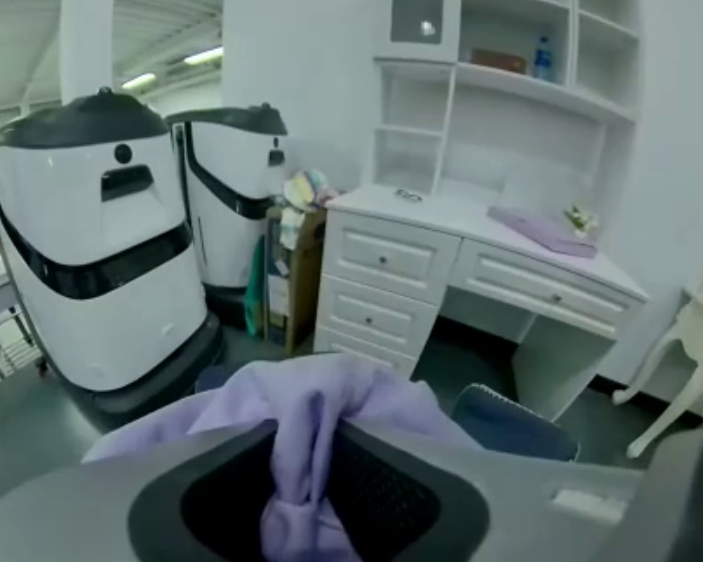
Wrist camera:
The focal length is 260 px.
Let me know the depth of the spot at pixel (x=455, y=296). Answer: 136.0 cm.
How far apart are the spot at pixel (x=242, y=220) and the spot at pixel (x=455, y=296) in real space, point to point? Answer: 111.3 cm.
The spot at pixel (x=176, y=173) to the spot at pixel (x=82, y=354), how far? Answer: 64.6 cm.
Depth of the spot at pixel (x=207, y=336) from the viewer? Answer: 93.5 cm.
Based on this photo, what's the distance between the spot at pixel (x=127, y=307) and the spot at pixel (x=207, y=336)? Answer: 38.1 cm.
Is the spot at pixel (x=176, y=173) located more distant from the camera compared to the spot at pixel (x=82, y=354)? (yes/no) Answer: Yes.
